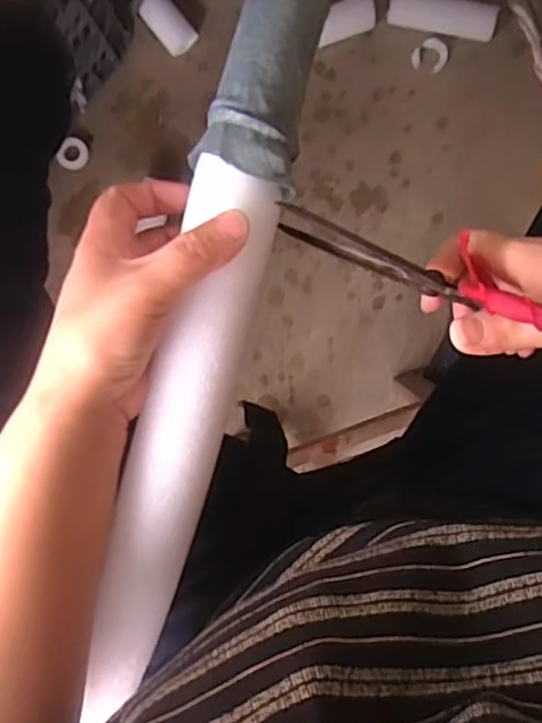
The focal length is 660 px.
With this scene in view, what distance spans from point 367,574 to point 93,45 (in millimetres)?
852

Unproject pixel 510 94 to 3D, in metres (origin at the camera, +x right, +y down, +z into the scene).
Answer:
(0.342, -0.379, 0.966)

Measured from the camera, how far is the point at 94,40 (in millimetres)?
877

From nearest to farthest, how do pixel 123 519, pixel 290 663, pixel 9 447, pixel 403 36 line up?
1. pixel 290 663
2. pixel 9 447
3. pixel 123 519
4. pixel 403 36

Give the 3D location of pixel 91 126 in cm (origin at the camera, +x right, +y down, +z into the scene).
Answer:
(-25.8, -33.6, 97.5)

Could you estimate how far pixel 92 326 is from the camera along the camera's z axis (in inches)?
11.62

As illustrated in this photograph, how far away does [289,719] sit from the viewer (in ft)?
0.616

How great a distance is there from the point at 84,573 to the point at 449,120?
0.870 metres

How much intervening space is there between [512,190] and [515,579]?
0.863 metres

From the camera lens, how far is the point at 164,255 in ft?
0.992

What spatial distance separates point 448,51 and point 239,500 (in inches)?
28.88

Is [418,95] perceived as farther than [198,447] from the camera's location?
Yes

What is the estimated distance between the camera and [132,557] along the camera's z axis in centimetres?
33.0

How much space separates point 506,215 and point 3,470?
2.866ft

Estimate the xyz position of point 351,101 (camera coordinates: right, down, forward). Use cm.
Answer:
(11.6, -37.3, 97.6)

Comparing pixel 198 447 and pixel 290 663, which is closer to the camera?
pixel 290 663

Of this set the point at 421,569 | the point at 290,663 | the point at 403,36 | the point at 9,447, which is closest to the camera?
the point at 290,663

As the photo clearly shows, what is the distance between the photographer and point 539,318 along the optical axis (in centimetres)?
29.9

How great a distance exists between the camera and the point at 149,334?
0.996 feet

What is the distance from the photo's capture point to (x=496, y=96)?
3.169 feet

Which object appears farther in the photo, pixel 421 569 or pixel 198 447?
pixel 198 447

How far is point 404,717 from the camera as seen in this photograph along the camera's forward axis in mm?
204

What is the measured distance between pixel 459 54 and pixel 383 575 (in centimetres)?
91.0
